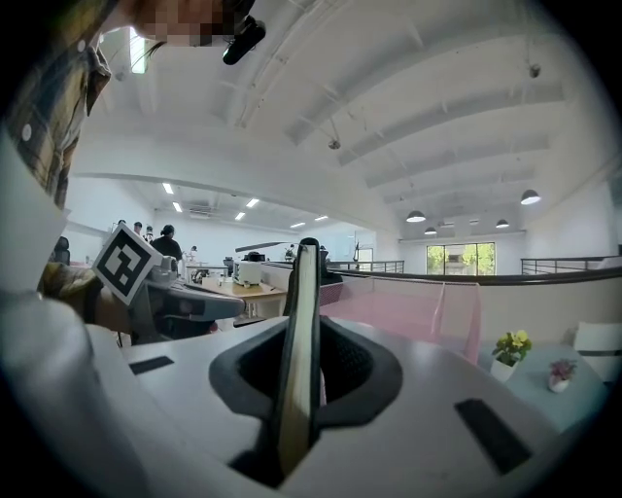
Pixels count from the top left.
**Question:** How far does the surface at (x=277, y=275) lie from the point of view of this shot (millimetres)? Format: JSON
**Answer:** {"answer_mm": 1590}

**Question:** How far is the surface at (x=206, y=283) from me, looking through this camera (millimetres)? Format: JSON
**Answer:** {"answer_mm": 1431}

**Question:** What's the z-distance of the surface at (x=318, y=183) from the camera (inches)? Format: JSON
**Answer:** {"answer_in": 127.7}

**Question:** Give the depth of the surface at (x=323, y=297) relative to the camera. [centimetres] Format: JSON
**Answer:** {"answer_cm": 31.6}

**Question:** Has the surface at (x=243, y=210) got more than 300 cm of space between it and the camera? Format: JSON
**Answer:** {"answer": true}

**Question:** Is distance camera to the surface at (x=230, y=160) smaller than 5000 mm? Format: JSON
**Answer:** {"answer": true}

